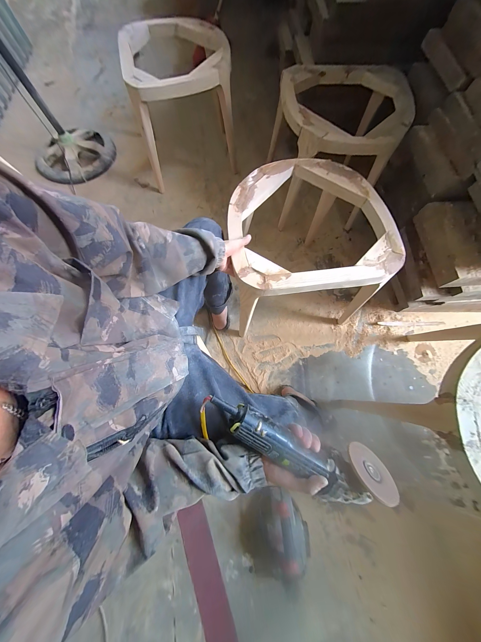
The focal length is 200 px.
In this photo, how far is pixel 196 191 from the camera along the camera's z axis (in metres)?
1.252

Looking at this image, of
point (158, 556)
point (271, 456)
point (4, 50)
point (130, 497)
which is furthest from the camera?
point (4, 50)

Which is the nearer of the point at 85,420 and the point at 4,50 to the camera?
the point at 85,420

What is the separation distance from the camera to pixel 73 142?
1.194 meters

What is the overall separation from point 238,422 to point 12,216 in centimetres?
36.7

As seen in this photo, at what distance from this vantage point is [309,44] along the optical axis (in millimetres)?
940

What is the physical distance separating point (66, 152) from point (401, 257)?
178.7cm

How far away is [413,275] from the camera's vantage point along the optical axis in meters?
0.785

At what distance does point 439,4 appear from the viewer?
0.730 meters

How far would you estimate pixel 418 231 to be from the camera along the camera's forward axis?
72.5 cm

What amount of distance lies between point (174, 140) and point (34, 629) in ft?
6.342

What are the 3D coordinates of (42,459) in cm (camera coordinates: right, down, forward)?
(-14.3, 10.0, 14.7)

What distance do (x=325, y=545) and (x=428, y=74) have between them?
72.36 inches

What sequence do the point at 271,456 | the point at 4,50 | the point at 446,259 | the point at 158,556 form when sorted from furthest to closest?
the point at 4,50 → the point at 158,556 → the point at 446,259 → the point at 271,456

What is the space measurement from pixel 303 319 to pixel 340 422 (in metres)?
0.495

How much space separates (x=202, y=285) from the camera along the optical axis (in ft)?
1.844

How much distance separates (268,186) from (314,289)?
1.283 feet

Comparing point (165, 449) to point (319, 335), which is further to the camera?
point (319, 335)

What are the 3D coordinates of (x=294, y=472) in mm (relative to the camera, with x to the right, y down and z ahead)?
(91, 258, 347)

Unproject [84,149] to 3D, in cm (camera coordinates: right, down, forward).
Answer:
(-94.6, -103.4, 123.0)

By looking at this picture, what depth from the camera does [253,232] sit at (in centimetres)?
130.1

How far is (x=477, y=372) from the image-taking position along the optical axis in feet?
1.605

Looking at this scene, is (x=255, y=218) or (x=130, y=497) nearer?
(x=130, y=497)
